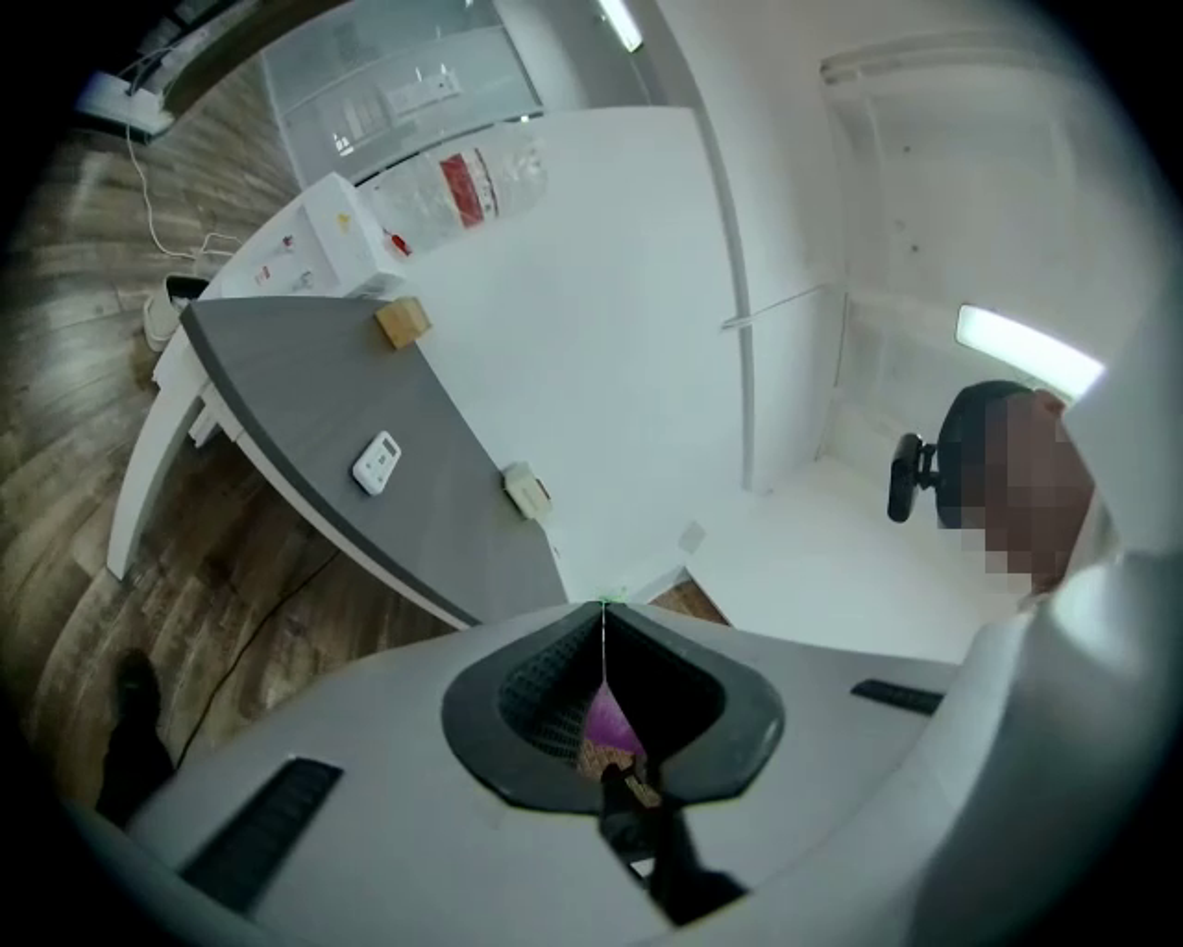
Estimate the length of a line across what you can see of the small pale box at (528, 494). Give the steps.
Real span ≈ 25.6 cm
Edge pixels: (506, 467), (546, 516)
Span in the image = √((546 - 506)² + (516 - 467)²) = 63 px
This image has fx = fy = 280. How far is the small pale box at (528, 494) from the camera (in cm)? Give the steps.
Distance from the camera = focal length × real span / span in the image = 280 × 25.6 / 63 = 113.8 cm
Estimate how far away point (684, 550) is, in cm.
191.3
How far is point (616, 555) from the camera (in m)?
1.75
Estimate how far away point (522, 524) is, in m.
1.05
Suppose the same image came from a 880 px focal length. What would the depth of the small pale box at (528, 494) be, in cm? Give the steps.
Distance from the camera = focal length × real span / span in the image = 880 × 25.6 / 63 = 357.6 cm
